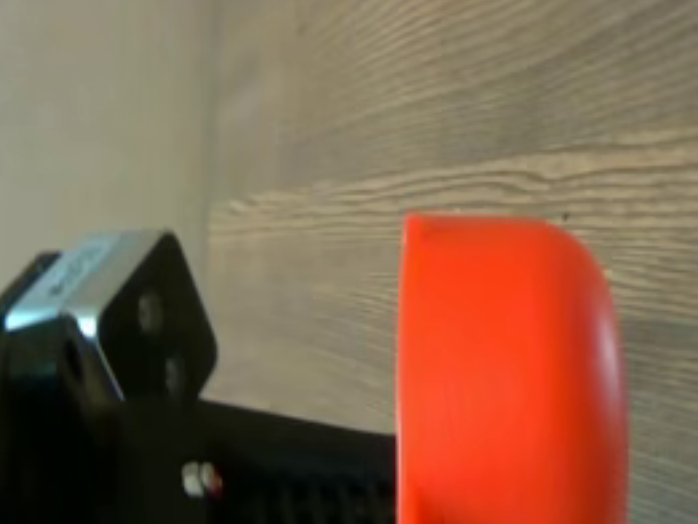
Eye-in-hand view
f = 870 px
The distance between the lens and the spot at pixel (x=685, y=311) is 30.3 centimetres.
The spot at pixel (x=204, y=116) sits 83.9 centimetres from the camera.
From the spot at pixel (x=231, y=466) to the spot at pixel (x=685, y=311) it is 21.4 centimetres.
